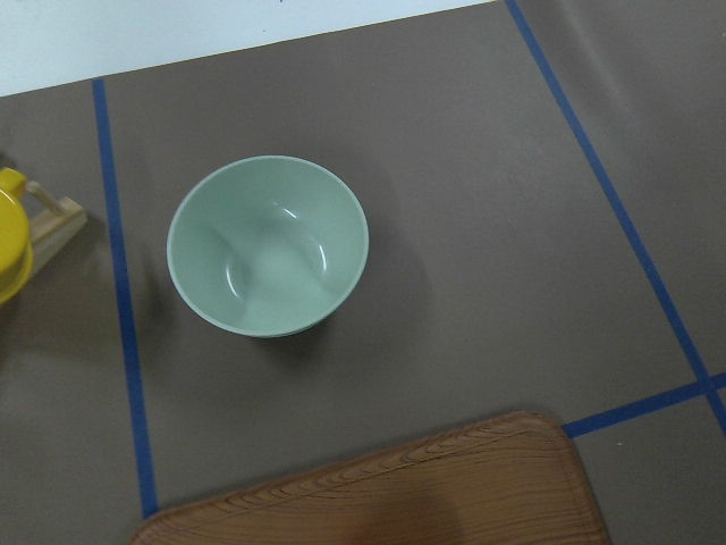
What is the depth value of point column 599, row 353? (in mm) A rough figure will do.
392
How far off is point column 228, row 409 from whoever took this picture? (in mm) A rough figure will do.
370
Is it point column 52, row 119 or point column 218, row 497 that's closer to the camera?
point column 218, row 497
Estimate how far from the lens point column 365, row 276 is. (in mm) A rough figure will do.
411
